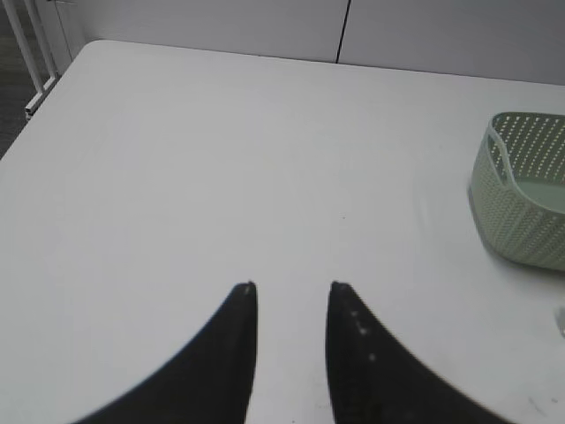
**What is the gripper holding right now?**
Nothing

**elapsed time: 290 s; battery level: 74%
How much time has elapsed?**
The elapsed time is 290 s.

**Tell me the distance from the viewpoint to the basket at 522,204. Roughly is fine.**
0.34 m

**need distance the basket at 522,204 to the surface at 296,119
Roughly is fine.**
0.28 m

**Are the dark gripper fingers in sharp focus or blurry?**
Blurry

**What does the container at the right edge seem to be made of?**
Plastic

